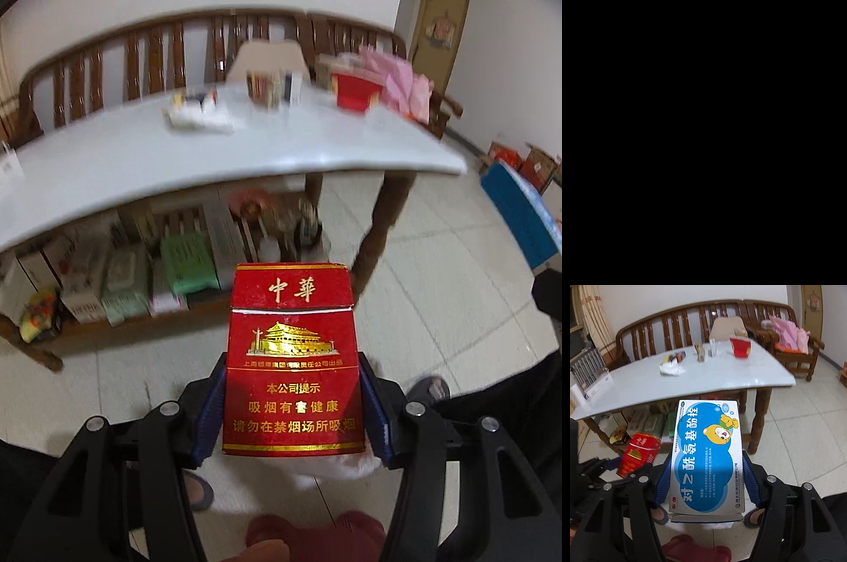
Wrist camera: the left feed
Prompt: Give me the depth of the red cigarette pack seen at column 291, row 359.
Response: Approximately 102 mm

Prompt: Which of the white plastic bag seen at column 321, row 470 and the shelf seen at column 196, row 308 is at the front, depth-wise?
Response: The white plastic bag

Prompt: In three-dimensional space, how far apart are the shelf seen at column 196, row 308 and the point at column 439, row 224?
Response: Approximately 1107 mm

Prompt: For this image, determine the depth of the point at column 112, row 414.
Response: Approximately 528 mm

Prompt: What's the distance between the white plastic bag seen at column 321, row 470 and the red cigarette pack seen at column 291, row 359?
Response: Approximately 333 mm

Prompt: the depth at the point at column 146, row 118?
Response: Approximately 369 mm

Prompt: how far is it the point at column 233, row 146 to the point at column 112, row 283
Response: Approximately 386 mm

